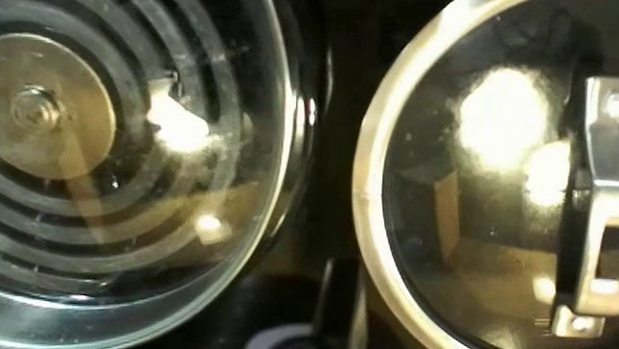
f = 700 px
By my estimate, the spot at pixel (604,174) is 20.9 centimetres from the camera.
From the lens, the spot at pixel (180,245) is about 28.2 centimetres away.
Measured point to point, the spot at pixel (62,244) and the spot at pixel (604,174) are 20.5 centimetres apart.
The spot at pixel (429,296) has a depth from the camera of 27.9 centimetres.
